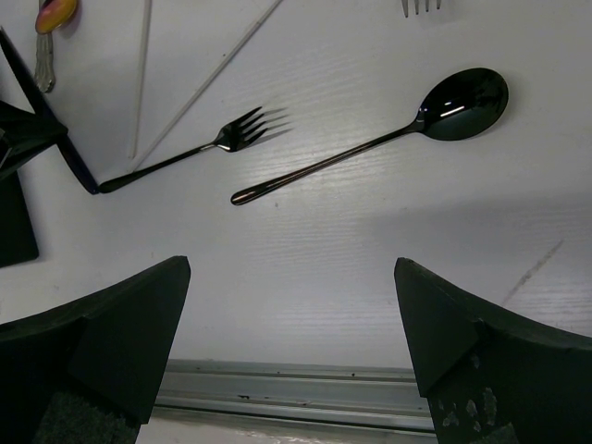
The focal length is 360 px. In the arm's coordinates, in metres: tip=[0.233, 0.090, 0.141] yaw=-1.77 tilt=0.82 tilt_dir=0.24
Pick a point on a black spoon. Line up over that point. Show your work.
Black spoon: pixel (467, 102)
Where the gripper would land: (370, 222)
Offset right in the picture ≈ 0.061 m
Offset up in the picture ≈ 0.077 m
Picture right, in the arm's axes = (cos(yaw), sin(yaw)) = (cos(-1.77), sin(-1.77)) = (-0.198, -0.980)
Picture up, in the arm's axes = (-sin(yaw), cos(yaw)) = (0.980, -0.198)
Move = offset right × picture right + offset up × picture up = 0.061 × (-0.198, -0.980) + 0.077 × (0.980, -0.198) = (0.063, -0.075) m
New position = tip + move = (0.233, 0.090) + (0.063, -0.075) = (0.296, 0.015) m
Distance to move = √(0.063² + (-0.075)²) = 0.098 m
Lined up already (within 0.02 m)? 0.098 ≥ 0.02, so no
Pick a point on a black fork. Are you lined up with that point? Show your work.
Black fork: pixel (237, 134)
Where the gripper would land: (370, 222)
Offset right in the picture ≈ -0.108 m
Offset up in the picture ≈ 0.065 m
Picture right, in the arm's axes = (cos(yaw), sin(yaw)) = (cos(-1.77), sin(-1.77)) = (-0.198, -0.980)
Picture up, in the arm's axes = (-sin(yaw), cos(yaw)) = (0.980, -0.198)
Move = offset right × picture right + offset up × picture up = -0.108 × (-0.198, -0.980) + 0.065 × (0.980, -0.198) = (0.085, 0.093) m
New position = tip + move = (0.233, 0.090) + (0.085, 0.093) = (0.318, 0.183) m
Distance to move = √(0.085² + 0.093²) = 0.126 m
Lined up (within 0.02 m)? 0.126 ≥ 0.02, so no
